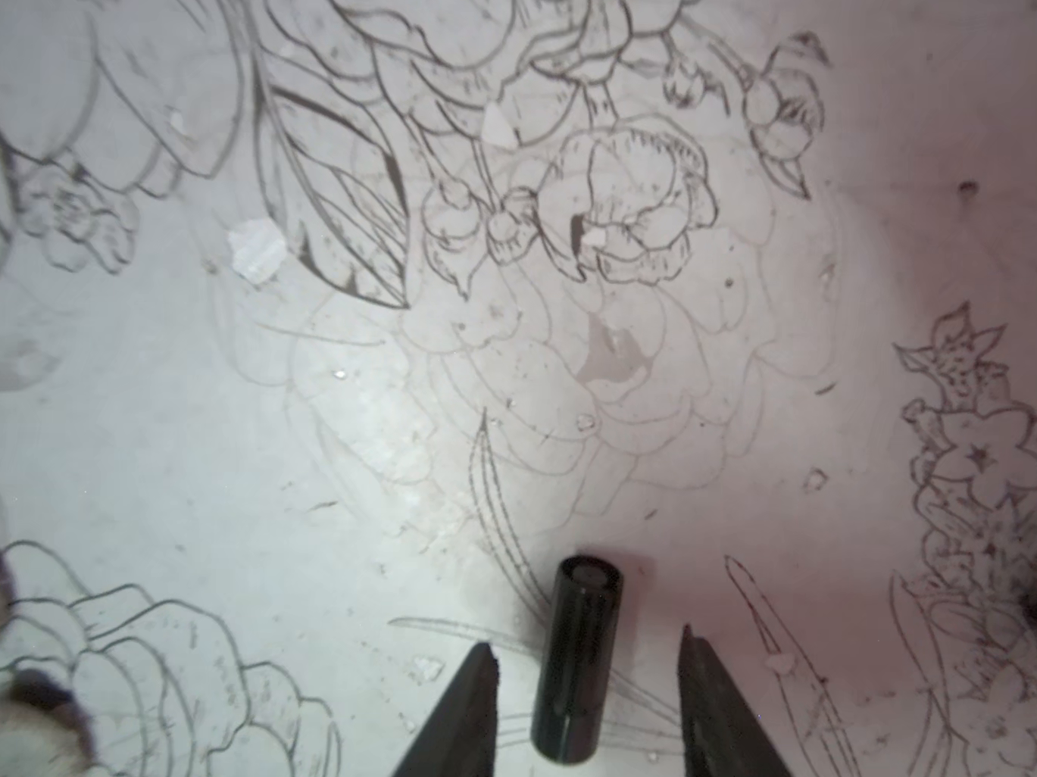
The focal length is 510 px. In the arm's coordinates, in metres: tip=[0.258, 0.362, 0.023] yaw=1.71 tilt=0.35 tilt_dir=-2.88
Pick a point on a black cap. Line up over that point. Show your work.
Black cap: at (575, 659)
Where the gripper would land: (589, 667)
Gap right in the image ≈ -0.003 m
Gap up in the image ≈ 0.001 m
Image right, in the arm's axes = (cos(yaw), sin(yaw)) = (cos(1.71), sin(1.71)) = (-0.139, 0.990)
Image up, in the arm's axes = (-sin(yaw), cos(yaw)) = (-0.990, -0.139)
Move = gap right × image right + gap up × image up = -0.003 × (-0.139, 0.990) + 0.001 × (-0.990, -0.139) = (-0.001, -0.003) m
Goal = tip + move = (0.258, 0.362) + (-0.001, -0.003) = (0.257, 0.359) m
Distance to move = √((-0.001)² + (-0.003)²) = 0.003 m
Lined up before the move (within 0.02 m)? 0.003 < 0.02, so yes
